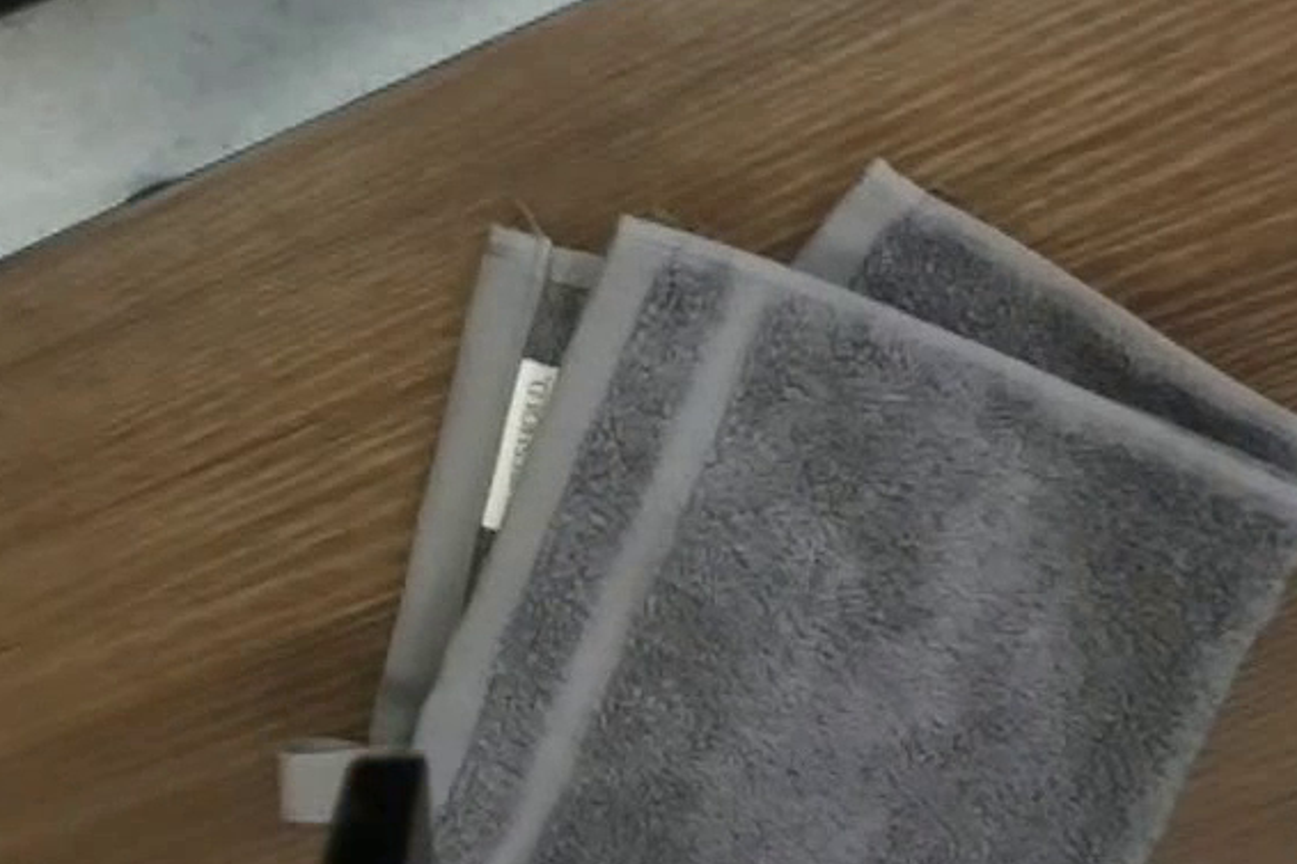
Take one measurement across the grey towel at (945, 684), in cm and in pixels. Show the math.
Real size ≈ 16.3 cm
Edge pixels: (518, 470), (1177, 801)
Size in the image = √((1177 − 518)² + (801 − 470)²) = 737 px
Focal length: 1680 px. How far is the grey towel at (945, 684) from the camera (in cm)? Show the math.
Distance = focal length × real size / size in the image = 1680 × 16.3 / 737 = 37.2 cm
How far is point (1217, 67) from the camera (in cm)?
35.0
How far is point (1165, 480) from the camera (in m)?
0.354
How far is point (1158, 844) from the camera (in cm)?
39.0
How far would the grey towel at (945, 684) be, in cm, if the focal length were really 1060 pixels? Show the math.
Distance = focal length × real size / size in the image = 1060 × 16.3 / 737 = 23.4 cm
